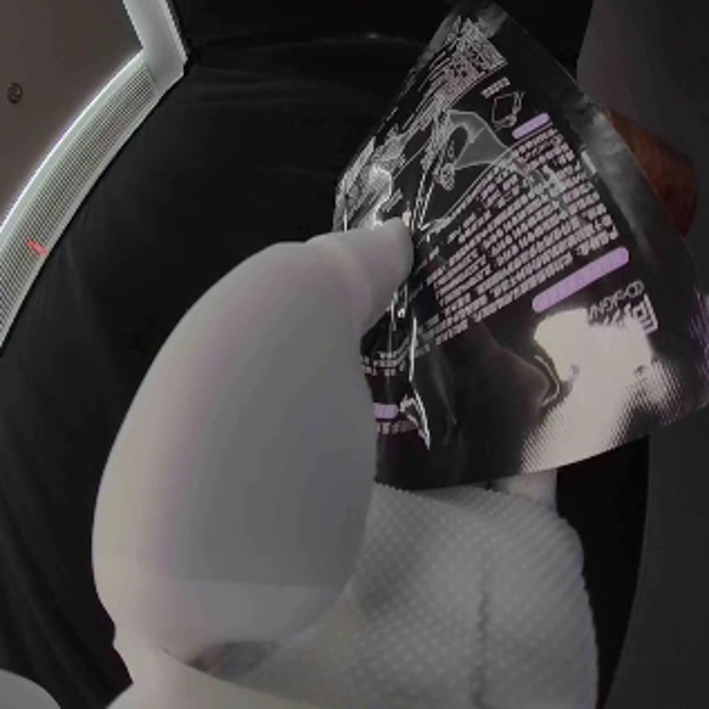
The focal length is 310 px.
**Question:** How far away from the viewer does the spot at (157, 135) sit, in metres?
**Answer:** ~0.908 m.

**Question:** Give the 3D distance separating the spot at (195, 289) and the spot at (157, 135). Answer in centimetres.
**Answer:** ~72.4 cm.

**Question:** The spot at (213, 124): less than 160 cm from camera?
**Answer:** Yep.

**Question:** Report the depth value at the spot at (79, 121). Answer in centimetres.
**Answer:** ~71.2 cm.

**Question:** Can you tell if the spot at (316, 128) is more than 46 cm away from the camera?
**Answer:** Yep.

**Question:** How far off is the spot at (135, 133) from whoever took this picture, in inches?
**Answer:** ~36.9 in.

